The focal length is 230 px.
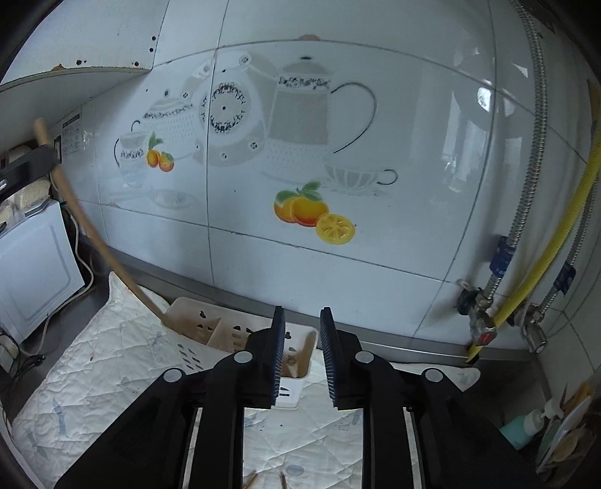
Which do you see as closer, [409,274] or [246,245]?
[409,274]

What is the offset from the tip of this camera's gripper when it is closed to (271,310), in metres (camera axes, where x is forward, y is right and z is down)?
(0.214, -0.044, 0.046)

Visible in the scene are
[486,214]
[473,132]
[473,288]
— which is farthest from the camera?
[473,288]

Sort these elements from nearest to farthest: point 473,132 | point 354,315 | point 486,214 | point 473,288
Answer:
point 473,132
point 486,214
point 473,288
point 354,315

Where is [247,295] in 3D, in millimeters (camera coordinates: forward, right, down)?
(357, -82, 62)

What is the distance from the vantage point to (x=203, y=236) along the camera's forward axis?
0.324 metres

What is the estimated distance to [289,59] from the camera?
0.600 ft

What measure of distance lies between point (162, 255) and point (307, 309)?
0.905ft

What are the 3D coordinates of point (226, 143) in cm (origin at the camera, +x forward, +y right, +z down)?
(24.8, -8.9, -13.7)

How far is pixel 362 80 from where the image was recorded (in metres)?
0.179

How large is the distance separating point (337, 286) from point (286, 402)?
0.188 meters

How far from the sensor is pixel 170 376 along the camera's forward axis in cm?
6.4

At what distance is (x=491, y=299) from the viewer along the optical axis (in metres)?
0.210

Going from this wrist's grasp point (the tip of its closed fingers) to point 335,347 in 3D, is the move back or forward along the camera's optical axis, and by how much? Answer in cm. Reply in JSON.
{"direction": "back", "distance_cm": 4.0}

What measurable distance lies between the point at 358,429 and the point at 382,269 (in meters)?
0.251

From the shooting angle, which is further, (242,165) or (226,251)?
(226,251)

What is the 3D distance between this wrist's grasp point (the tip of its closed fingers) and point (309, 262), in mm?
171

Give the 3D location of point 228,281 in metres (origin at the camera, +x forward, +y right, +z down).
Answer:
(0.353, -0.113, 0.041)

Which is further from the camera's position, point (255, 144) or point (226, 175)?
point (226, 175)

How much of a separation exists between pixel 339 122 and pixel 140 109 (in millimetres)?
308

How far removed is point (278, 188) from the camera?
261mm

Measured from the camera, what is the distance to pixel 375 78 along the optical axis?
0.572 ft

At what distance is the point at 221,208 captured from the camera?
292mm

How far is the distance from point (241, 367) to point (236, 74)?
28.7 cm

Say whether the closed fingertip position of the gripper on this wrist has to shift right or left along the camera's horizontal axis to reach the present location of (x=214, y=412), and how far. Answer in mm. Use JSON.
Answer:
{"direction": "left", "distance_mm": 26}

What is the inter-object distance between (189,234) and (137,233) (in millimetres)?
148

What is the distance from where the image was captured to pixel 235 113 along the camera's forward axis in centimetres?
22.7
